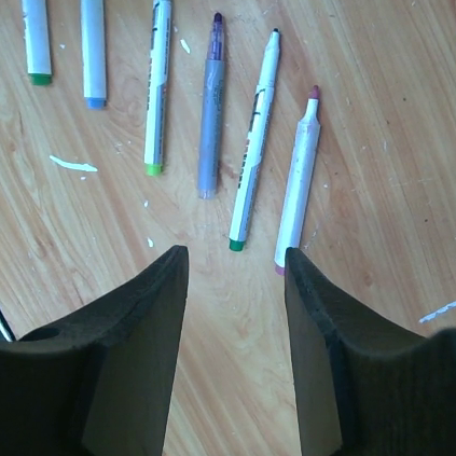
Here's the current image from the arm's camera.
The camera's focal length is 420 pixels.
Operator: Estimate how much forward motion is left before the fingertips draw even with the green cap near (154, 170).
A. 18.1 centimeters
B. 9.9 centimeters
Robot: B.
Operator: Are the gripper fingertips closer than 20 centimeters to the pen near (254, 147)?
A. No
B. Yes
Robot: B.
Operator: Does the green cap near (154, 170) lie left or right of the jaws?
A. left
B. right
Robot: A.
